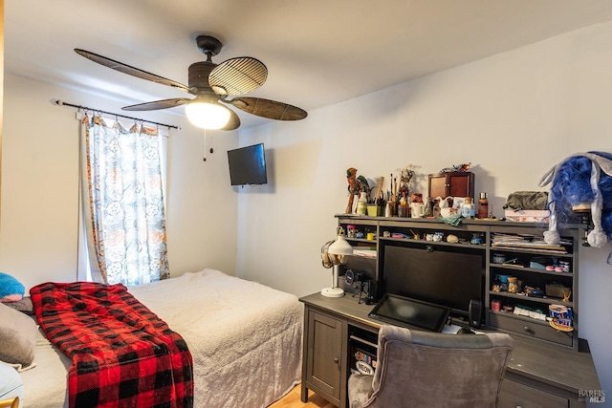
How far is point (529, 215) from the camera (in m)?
1.696
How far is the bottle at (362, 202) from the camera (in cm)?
252.0
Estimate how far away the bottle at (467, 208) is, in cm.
192.7
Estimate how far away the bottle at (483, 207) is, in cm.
192.2
